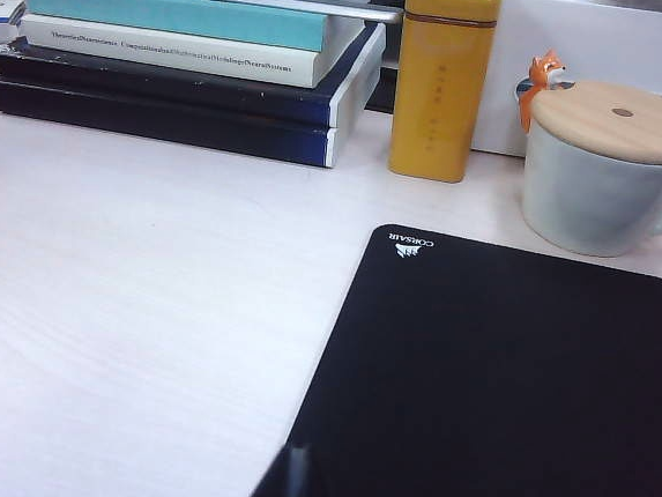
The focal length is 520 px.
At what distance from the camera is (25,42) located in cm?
45.8

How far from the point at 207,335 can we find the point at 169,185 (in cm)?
15.2

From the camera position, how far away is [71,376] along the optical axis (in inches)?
9.75

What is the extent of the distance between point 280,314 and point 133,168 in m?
0.191

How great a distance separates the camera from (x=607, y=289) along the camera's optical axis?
302mm

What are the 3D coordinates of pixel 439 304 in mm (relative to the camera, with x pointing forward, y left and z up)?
(288, -60, -31)

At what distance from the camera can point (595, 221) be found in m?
0.314

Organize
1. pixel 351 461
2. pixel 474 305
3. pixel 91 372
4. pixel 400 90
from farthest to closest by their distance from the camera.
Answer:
pixel 400 90 → pixel 474 305 → pixel 91 372 → pixel 351 461

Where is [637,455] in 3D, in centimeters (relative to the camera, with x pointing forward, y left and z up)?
(21.9, -12.9, -8.8)

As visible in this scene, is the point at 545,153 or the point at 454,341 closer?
the point at 454,341

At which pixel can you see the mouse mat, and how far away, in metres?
(514, 386), 0.247 metres

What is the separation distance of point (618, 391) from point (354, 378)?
0.409 feet

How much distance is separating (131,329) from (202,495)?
3.92 inches

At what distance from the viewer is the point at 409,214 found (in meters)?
0.365

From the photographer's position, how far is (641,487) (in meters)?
0.208

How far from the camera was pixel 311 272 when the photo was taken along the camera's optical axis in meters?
0.312

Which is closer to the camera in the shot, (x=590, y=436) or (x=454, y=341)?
(x=590, y=436)

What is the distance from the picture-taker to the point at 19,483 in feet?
0.679
